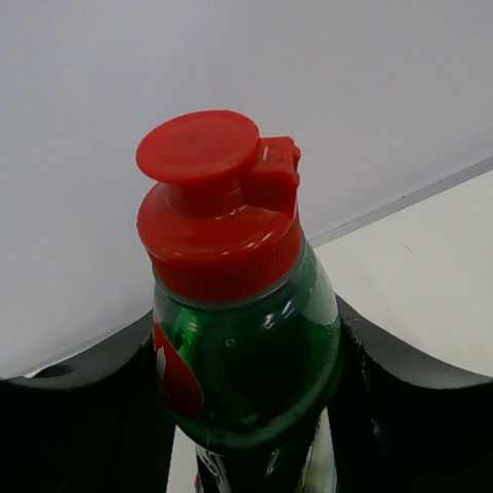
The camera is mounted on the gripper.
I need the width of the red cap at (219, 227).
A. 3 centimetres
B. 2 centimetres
A
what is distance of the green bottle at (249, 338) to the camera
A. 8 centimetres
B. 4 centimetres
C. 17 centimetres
A
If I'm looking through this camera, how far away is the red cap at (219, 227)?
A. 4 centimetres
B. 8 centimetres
B
